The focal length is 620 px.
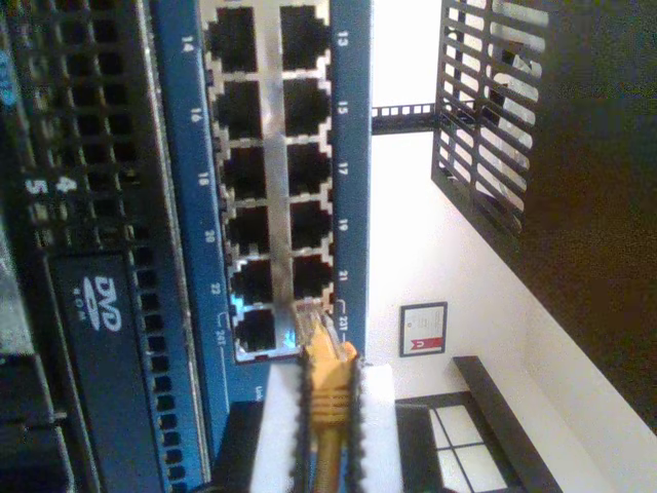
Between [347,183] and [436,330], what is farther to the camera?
[436,330]

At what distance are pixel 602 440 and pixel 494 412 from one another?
503mm

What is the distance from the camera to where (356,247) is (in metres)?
0.15

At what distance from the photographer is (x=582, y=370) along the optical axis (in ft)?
9.55

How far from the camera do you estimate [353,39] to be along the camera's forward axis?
13.1 centimetres

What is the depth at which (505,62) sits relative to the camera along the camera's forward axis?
422 mm

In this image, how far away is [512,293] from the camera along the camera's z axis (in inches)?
128.95

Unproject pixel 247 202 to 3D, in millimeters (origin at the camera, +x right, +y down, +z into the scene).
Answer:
(-20, -9, 142)

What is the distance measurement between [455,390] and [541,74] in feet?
10.72

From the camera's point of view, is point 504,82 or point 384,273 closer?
point 504,82

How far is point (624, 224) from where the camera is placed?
0.983ft

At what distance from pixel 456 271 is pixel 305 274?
9.982 feet

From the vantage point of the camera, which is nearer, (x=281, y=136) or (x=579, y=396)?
(x=281, y=136)

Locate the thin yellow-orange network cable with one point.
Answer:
[326, 394]

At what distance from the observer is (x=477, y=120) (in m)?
0.48

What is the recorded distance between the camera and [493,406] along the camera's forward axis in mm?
3123

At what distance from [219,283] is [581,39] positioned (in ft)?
0.86

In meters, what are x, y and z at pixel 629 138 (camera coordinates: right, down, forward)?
(0.135, -0.049, 0.290)
